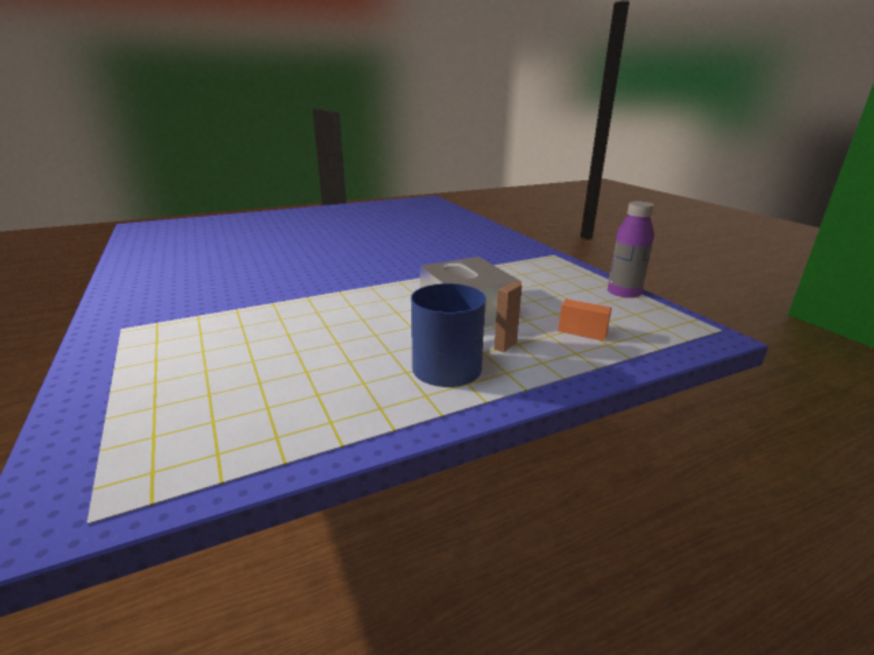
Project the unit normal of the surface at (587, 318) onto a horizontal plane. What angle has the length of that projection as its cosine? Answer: 0 degrees
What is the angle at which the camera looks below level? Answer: 27 degrees
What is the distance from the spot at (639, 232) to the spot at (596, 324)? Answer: 16 centimeters
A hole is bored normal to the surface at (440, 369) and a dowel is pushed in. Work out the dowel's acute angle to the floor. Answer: 0 degrees
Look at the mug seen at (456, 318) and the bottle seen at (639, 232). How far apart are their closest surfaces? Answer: 25 centimeters
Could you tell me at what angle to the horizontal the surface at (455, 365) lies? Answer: 90 degrees
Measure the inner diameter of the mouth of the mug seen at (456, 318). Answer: 7 centimeters
